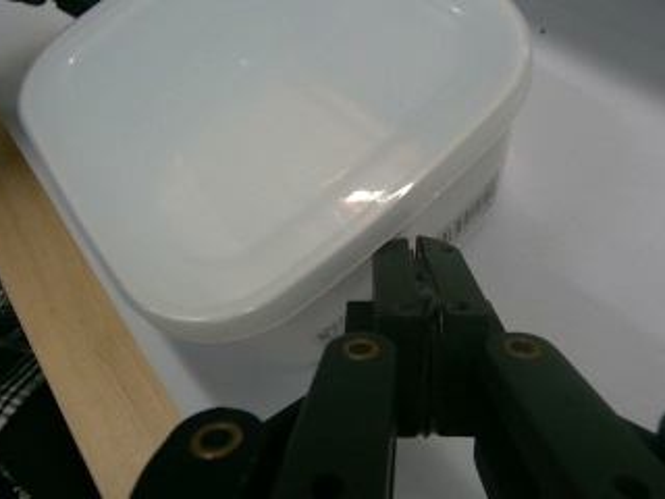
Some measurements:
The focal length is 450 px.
> Is the gap between the camera and the point at (593, 296) smaller than 50mm?
1. No 2. Yes
1
> Is the gap between the camera and the point at (609, 57) smaller than 100mm?
1. No 2. Yes
1
> Is the gap between the camera and the point at (587, 77) smaller than 80mm?
1. Yes 2. No
2
> Is the gap between the camera and the point at (603, 44) smaller than 300mm?
1. Yes 2. No
1
> Is the gap between the camera and the point at (123, 410) smaller than 80mm?
1. Yes 2. No
2
> Is the gap between the camera and the point at (179, 394) smaller than 300mm?
1. No 2. Yes
2
